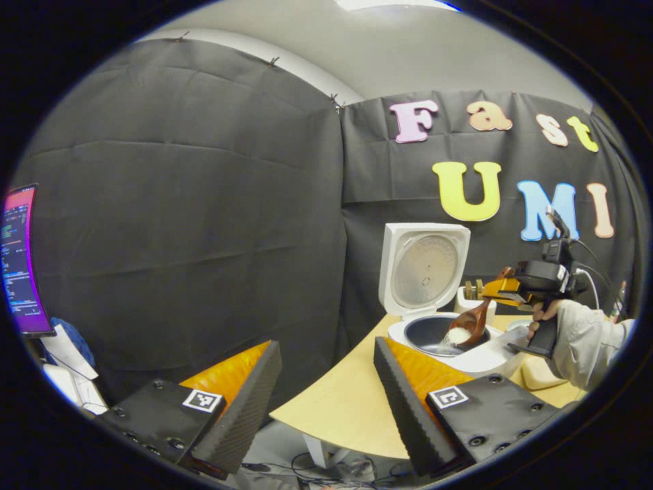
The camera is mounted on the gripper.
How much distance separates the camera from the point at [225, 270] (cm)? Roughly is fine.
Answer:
Around 69 cm
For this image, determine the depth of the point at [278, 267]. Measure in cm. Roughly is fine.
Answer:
Around 89 cm
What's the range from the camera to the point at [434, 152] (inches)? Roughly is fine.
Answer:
Around 37 in
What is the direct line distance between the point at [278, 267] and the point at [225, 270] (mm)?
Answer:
Around 246 mm
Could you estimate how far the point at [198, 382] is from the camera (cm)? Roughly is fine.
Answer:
Around 7 cm
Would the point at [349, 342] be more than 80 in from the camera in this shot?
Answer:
No
